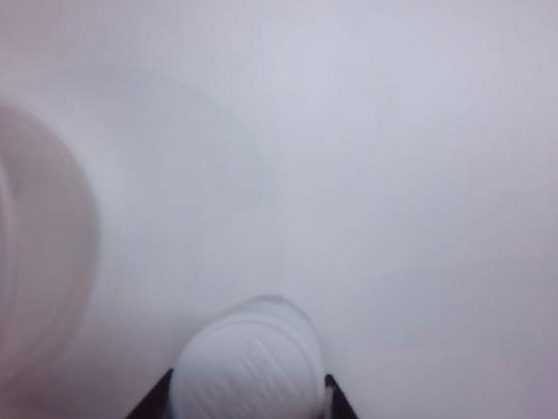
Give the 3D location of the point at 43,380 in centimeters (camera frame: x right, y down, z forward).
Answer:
(-10.8, 7.9, 20.8)

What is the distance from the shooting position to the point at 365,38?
20.2 centimetres

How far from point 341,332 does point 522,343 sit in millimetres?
80

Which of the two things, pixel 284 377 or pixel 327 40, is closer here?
pixel 284 377

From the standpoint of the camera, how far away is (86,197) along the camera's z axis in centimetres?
20.8

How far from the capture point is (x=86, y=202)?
0.684ft

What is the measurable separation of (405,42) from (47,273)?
19.7 cm

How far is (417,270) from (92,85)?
0.173 meters

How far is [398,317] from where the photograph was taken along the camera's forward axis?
0.651ft

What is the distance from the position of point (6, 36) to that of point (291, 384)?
0.703 ft

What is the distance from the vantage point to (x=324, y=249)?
0.201m

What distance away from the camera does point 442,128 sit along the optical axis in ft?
0.653

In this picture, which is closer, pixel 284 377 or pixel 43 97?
pixel 284 377

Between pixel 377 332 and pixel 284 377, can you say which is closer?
pixel 284 377

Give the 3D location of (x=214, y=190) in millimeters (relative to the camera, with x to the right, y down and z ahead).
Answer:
(-30, -9, 205)

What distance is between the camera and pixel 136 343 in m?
0.206

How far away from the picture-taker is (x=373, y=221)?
0.200 m

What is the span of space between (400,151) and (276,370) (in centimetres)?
13.4

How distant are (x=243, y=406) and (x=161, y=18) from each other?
181 mm

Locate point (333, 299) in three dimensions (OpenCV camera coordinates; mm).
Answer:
(25, 41, 200)

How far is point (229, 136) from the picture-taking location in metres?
0.205
